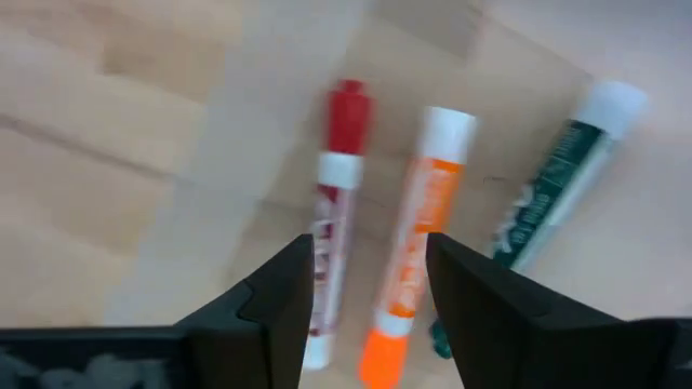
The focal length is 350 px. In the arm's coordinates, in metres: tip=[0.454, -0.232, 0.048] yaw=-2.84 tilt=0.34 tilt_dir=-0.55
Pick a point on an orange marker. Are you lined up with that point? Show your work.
Orange marker: at (436, 173)
Going straight down, the gripper lands at: (392, 224)
Error right in the image ≈ 0.018 m
Error up in the image ≈ 0.024 m
Image right, in the arm's axes = (cos(yaw), sin(yaw)) = (cos(-2.84), sin(-2.84)) = (-0.955, -0.297)
Image up, in the arm's axes = (-sin(yaw), cos(yaw)) = (0.297, -0.955)
Move = error right × image right + error up × image up = 0.018 × (-0.955, -0.297) + 0.024 × (0.297, -0.955) = (-0.010, -0.028) m
Target = tip + move = (0.454, -0.232) + (-0.010, -0.028) = (0.444, -0.260) m
Distance to move = √((-0.010)² + (-0.028)²) = 0.030 m
Lined up (within 0.02 m)? 0.030 ≥ 0.02, so no
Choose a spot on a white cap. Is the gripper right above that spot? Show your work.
White cap: at (611, 107)
Going straight down, the gripper lands at: (392, 224)
Error right in the image ≈ 0.077 m
Error up in the image ≈ 0.047 m
Image right, in the arm's axes = (cos(yaw), sin(yaw)) = (cos(-2.84), sin(-2.84)) = (-0.955, -0.297)
Image up, in the arm's axes = (-sin(yaw), cos(yaw)) = (0.297, -0.955)
Move = error right × image right + error up × image up = 0.077 × (-0.955, -0.297) + 0.047 × (0.297, -0.955) = (-0.060, -0.068) m
Target = tip + move = (0.454, -0.232) + (-0.060, -0.068) = (0.394, -0.300) m
Distance to move = √((-0.060)² + (-0.068)²) = 0.091 m
Lined up (within 0.02 m)? 0.091 ≥ 0.02, so no
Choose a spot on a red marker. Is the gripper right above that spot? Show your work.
Red marker: at (340, 174)
Going straight down, the gripper lands at: (392, 224)
Error right in the image ≈ -0.020 m
Error up in the image ≈ 0.023 m
Image right, in the arm's axes = (cos(yaw), sin(yaw)) = (cos(-2.84), sin(-2.84)) = (-0.955, -0.297)
Image up, in the arm's axes = (-sin(yaw), cos(yaw)) = (0.297, -0.955)
Move = error right × image right + error up × image up = -0.020 × (-0.955, -0.297) + 0.023 × (0.297, -0.955) = (0.026, -0.016) m
Target = tip + move = (0.454, -0.232) + (0.026, -0.016) = (0.480, -0.248) m
Distance to move = √(0.026² + (-0.016)²) = 0.031 m
Lined up (within 0.02 m)? 0.031 ≥ 0.02, so no
